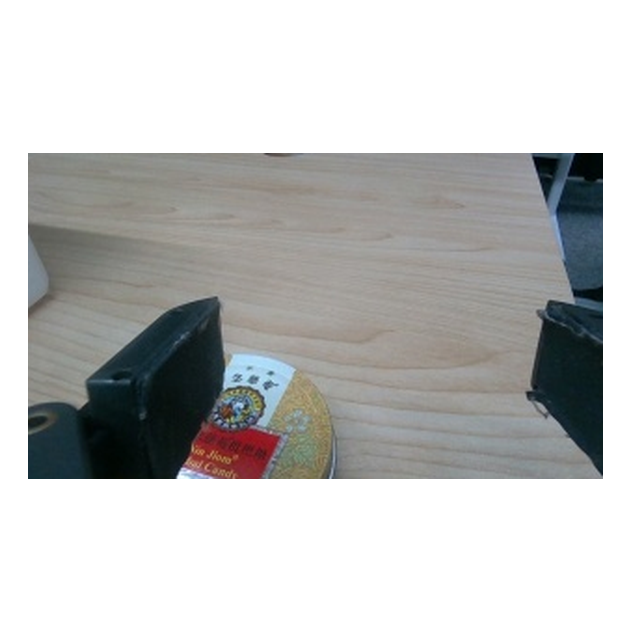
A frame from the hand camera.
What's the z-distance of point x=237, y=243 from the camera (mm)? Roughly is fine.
265 millimeters
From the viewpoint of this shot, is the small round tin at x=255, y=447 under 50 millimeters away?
No
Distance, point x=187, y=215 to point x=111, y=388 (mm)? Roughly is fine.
262 millimeters
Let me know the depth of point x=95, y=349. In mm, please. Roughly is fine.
192 millimeters
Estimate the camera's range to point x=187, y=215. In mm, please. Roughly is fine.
301 millimeters
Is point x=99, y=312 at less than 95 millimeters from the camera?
No
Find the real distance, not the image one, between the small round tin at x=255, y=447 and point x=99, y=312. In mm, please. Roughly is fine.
139 millimeters
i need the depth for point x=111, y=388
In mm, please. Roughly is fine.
63 millimeters
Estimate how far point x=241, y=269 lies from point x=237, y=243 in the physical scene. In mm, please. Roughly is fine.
33 millimeters
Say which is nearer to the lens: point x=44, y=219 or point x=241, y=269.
Point x=241, y=269
